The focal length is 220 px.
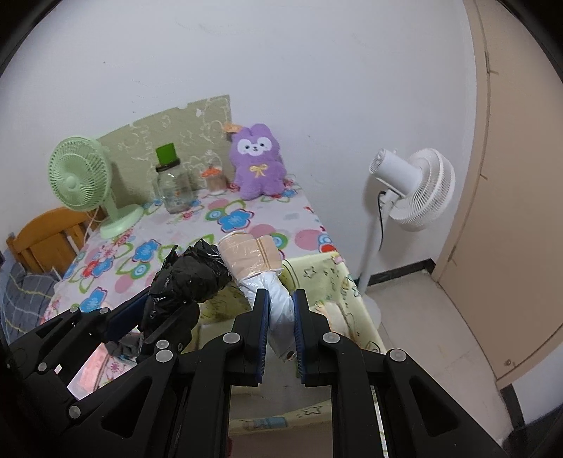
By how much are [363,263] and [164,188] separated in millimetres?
917

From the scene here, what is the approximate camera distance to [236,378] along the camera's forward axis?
66 millimetres

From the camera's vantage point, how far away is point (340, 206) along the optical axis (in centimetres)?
80.0

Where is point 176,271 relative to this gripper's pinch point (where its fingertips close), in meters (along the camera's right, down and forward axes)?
(-0.071, -0.016, 0.004)

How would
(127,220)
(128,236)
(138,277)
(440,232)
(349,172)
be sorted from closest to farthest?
1. (138,277)
2. (128,236)
3. (127,220)
4. (349,172)
5. (440,232)

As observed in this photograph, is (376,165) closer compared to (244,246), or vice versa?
(244,246)

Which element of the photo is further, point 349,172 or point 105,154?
point 349,172

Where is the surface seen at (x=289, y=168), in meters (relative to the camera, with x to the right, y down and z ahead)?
(0.031, -0.236, 0.681)

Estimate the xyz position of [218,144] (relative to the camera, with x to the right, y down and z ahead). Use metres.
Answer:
(-0.185, -0.295, 0.595)

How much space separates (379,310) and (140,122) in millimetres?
1312

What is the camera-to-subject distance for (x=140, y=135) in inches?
20.29

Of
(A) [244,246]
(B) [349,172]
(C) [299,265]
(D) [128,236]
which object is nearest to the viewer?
(A) [244,246]

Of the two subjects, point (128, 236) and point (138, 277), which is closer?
point (138, 277)

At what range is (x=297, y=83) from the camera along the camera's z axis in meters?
0.52

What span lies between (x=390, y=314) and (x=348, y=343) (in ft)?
3.80

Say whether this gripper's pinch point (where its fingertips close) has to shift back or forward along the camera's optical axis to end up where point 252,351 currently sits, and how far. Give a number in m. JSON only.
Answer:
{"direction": "back", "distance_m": 0.055}

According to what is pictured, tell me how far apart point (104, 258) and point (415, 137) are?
110.5 centimetres

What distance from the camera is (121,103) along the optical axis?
1.416 feet

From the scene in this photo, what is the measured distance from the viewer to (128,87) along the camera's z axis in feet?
1.34

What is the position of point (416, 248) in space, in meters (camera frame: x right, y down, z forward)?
(0.778, 0.041, 1.063)

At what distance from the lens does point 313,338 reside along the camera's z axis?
3.07 inches

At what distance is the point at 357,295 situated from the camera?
17.9 cm

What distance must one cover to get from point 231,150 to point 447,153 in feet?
3.01

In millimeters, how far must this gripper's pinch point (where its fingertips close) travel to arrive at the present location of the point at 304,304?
28

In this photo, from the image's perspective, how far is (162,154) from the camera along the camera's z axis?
18.05 inches

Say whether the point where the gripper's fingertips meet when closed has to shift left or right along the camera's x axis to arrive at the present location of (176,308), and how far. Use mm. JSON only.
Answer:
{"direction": "left", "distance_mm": 68}

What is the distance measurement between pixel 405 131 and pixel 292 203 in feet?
1.82
